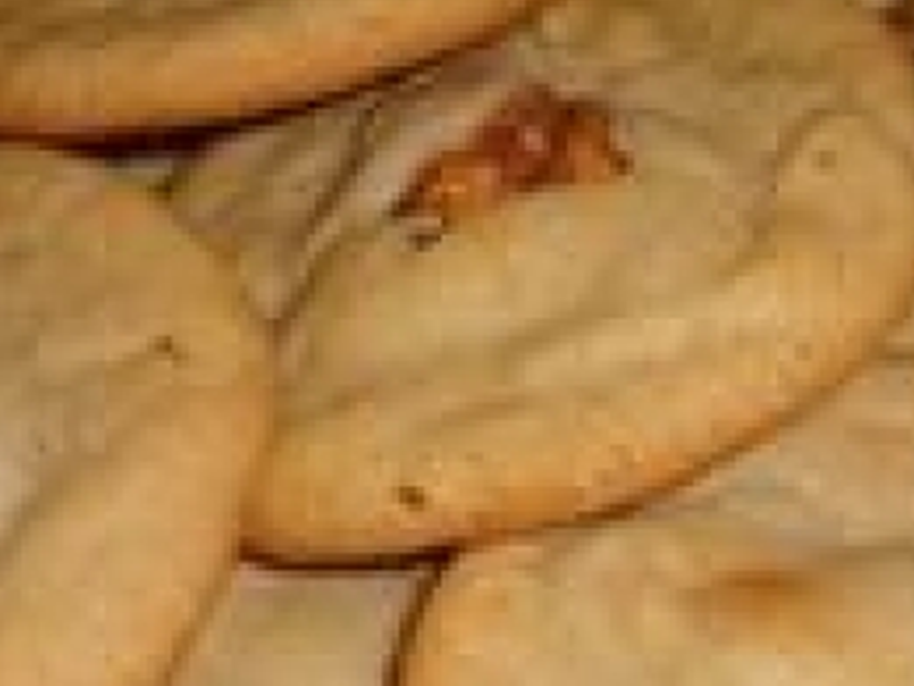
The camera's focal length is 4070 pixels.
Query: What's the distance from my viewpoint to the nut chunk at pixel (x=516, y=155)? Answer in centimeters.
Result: approx. 35cm
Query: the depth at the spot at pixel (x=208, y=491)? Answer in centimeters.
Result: approx. 32cm
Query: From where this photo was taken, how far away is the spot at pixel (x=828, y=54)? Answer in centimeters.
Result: approx. 35cm
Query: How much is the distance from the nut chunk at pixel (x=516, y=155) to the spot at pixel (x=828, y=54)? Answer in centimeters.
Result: approx. 3cm
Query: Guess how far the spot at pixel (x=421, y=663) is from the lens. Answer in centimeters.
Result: approx. 32cm
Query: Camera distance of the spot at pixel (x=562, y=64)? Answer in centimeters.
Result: approx. 36cm
